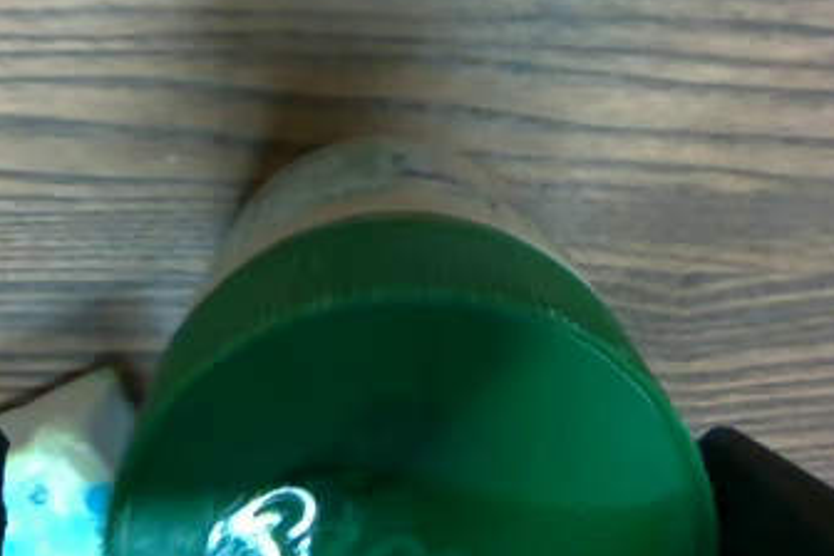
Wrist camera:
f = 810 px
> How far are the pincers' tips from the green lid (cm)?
2.1 cm
